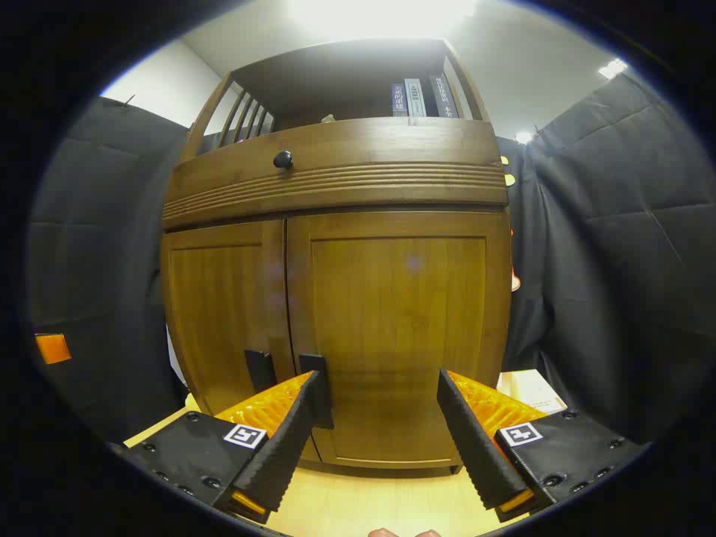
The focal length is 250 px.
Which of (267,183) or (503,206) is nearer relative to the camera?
(503,206)

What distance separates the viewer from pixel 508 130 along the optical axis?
34.50 inches

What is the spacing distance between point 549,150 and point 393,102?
836 mm

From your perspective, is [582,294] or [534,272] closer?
[582,294]

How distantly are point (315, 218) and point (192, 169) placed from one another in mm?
327

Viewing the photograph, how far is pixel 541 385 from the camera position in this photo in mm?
445

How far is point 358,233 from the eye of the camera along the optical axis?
27.1cm

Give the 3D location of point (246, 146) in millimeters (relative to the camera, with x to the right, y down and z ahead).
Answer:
(-189, -228, 316)

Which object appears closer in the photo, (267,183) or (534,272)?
(267,183)

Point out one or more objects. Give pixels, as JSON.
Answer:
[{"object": "pale tabletop", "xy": [377, 503]}]

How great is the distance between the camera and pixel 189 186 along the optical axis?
1.117 ft

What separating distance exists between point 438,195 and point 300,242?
175 mm

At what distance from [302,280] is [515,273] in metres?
0.934

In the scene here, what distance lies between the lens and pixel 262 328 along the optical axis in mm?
303

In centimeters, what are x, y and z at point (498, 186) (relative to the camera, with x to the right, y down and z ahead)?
(16.5, -11.4, 23.3)

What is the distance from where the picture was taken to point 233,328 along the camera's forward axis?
0.313 metres

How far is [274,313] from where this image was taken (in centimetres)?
29.7

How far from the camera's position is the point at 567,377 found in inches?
23.29
